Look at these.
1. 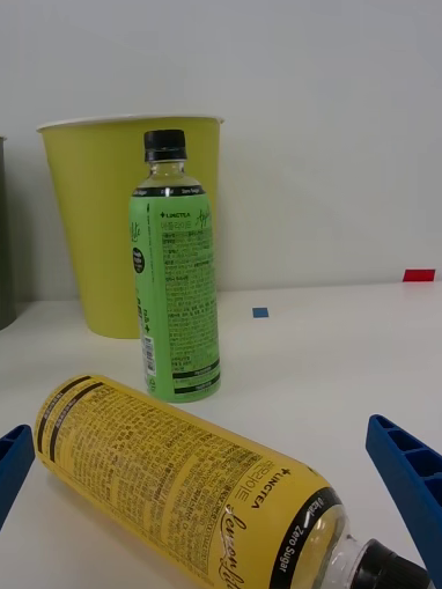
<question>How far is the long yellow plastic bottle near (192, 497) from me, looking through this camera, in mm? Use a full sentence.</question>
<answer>From where the picture was taken, the long yellow plastic bottle near (192, 497) is about 182 millimeters away.</answer>
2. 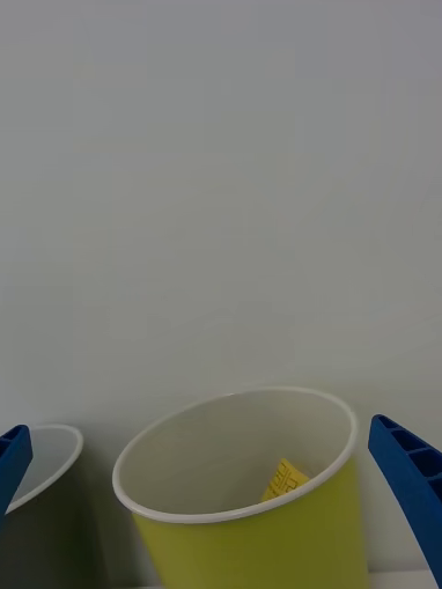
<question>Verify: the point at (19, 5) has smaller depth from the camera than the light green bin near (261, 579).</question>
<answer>No.</answer>
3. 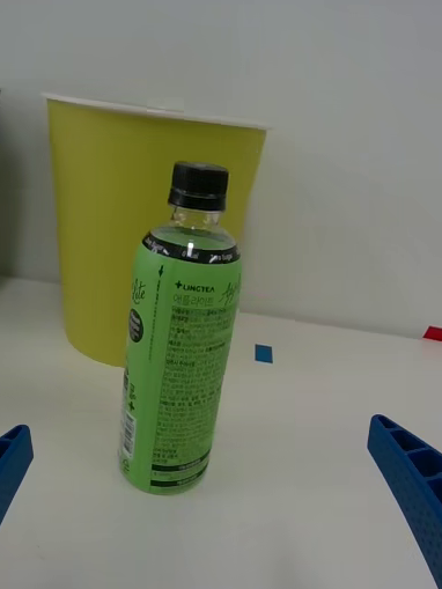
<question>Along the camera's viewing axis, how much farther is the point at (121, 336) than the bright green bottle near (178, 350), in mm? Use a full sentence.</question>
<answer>Behind the bright green bottle near (178, 350), at a greater camera distance, sits the point at (121, 336), by 161 millimeters.</answer>
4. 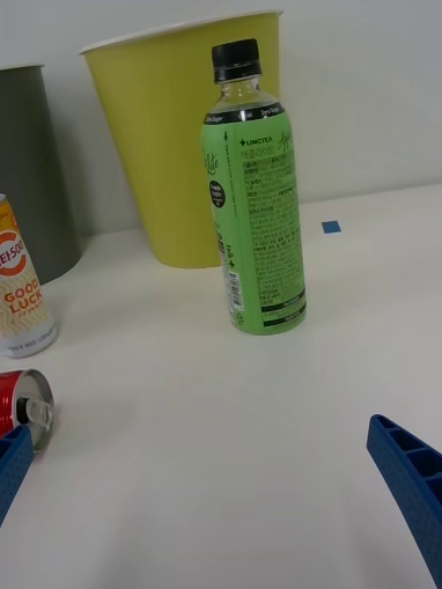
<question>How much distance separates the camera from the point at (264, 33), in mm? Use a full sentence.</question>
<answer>In this image, the depth of the point at (264, 33) is roughly 413 millimeters.</answer>
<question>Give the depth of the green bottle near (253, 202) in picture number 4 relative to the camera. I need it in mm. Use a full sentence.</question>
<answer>The estimated depth of the green bottle near (253, 202) in picture number 4 from the camera is 310 millimeters.</answer>
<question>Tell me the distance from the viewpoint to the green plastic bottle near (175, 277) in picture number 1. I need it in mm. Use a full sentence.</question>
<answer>The distance from the camera to the green plastic bottle near (175, 277) in picture number 1 comes out to 331 millimeters.</answer>
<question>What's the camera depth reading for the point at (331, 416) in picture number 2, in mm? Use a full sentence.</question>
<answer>The camera is separated from the point at (331, 416) in picture number 2 by 404 millimeters.</answer>
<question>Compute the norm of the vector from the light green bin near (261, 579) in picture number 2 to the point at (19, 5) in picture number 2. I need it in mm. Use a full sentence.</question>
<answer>The distance from the light green bin near (261, 579) in picture number 2 to the point at (19, 5) in picture number 2 is 531 millimeters.</answer>
